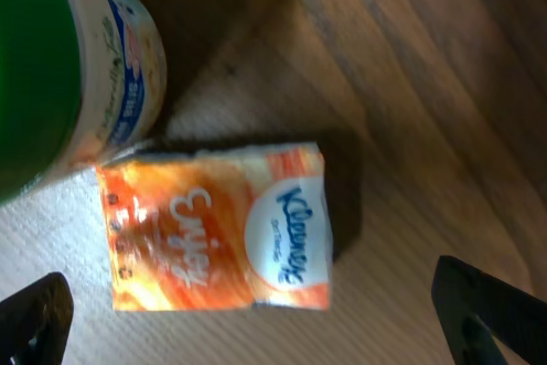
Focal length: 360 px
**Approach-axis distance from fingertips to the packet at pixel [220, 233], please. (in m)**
0.018m

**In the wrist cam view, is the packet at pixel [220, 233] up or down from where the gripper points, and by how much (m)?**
Up by 0.008m

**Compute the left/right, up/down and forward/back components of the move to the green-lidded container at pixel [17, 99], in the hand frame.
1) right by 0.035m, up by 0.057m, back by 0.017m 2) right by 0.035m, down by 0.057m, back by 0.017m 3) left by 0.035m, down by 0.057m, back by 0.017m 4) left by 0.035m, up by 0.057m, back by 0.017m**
4)

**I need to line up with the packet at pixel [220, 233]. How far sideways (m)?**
Left by 0.007m

